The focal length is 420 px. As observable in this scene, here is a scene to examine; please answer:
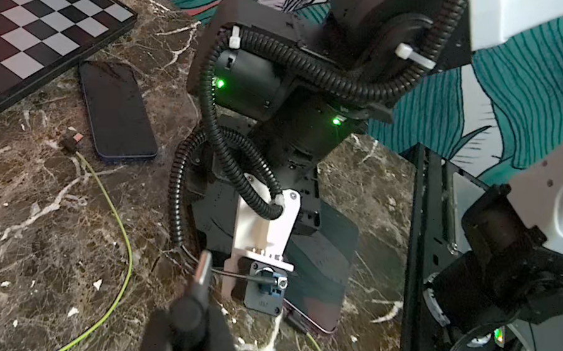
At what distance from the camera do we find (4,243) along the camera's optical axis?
1.027 ft

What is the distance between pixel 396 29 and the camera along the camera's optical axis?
245 mm

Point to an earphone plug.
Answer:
(202, 268)

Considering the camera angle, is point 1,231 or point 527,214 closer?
point 1,231

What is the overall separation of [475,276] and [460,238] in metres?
0.173

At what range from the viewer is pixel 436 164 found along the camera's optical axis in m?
0.755

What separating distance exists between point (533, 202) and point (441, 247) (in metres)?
0.191

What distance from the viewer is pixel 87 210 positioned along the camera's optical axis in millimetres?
370

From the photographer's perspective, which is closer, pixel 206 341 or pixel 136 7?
pixel 206 341

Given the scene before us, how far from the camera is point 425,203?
66.4cm

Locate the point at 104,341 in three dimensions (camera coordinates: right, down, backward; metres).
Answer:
(-0.133, 0.115, -0.318)

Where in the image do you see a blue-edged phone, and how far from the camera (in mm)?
(117,112), 456 mm

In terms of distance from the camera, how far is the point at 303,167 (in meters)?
0.343

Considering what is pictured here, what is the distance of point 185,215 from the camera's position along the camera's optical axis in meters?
0.390

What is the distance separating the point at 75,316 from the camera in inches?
12.42

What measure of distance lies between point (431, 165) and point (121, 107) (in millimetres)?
507

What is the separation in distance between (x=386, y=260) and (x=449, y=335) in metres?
0.085

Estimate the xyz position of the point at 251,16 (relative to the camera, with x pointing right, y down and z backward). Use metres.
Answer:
(-0.019, -0.096, -0.263)
